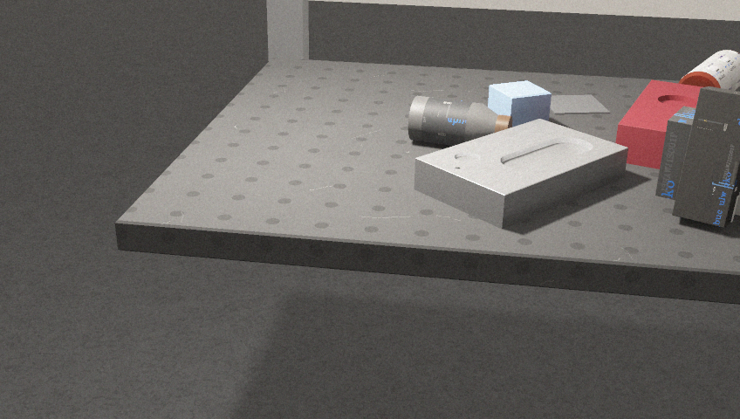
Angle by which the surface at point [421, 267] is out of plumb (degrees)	0
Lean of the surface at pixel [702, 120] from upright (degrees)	12
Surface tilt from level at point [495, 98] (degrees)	90
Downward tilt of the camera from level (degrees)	25
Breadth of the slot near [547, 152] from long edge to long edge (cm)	4
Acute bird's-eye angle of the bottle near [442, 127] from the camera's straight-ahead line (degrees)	71
